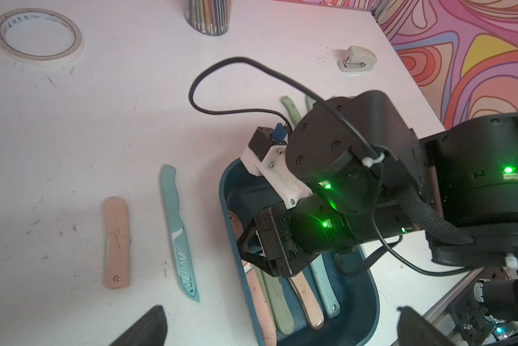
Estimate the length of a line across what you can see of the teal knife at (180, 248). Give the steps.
True size ≈ 16.4 cm
Edge pixels: (165, 164), (190, 298)
Size in the image = √((190 − 165)² + (298 − 164)²) = 136 px
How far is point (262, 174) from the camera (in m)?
0.256
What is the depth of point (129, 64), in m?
0.359
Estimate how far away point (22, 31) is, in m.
0.317
